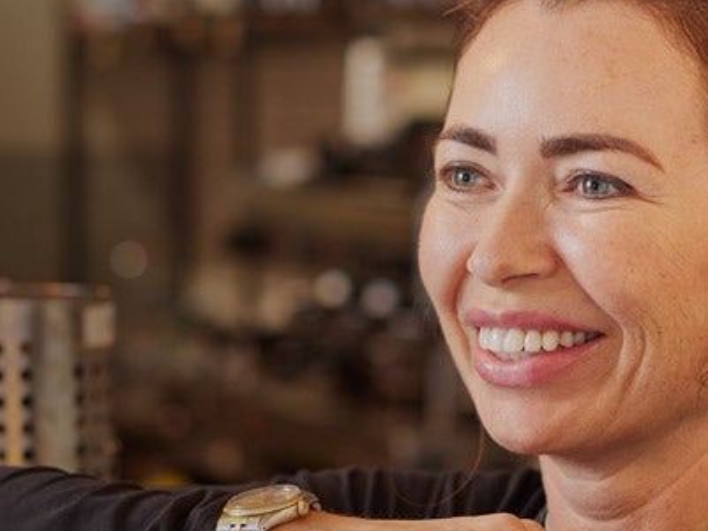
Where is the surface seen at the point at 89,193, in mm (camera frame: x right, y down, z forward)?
(-940, -257, 7876)

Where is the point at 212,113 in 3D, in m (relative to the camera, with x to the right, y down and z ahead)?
(-0.48, -0.51, 7.51)

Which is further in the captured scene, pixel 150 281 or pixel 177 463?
pixel 150 281

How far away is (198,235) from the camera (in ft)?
25.4

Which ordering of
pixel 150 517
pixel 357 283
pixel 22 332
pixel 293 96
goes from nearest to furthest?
pixel 150 517 < pixel 22 332 < pixel 357 283 < pixel 293 96

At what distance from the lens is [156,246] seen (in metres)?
7.86

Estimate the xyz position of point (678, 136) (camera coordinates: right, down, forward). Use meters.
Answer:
(0.20, -0.08, 1.38)

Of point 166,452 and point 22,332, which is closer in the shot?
point 22,332

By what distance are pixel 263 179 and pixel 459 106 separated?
16.2 feet

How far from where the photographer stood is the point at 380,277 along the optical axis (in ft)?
17.5

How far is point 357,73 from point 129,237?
1.86 m

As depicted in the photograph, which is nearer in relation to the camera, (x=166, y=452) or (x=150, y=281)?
(x=166, y=452)

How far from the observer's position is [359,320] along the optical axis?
5.41 metres

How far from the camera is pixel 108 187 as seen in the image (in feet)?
25.8

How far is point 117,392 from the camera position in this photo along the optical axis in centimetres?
671

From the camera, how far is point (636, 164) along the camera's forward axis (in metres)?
1.36

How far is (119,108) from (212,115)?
481 mm

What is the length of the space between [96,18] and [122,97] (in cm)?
55

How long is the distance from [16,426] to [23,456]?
0.03m

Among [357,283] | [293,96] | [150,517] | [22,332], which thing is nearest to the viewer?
[150,517]

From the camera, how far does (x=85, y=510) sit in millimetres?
1410

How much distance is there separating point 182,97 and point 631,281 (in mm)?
6423

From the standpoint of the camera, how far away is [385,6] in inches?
196
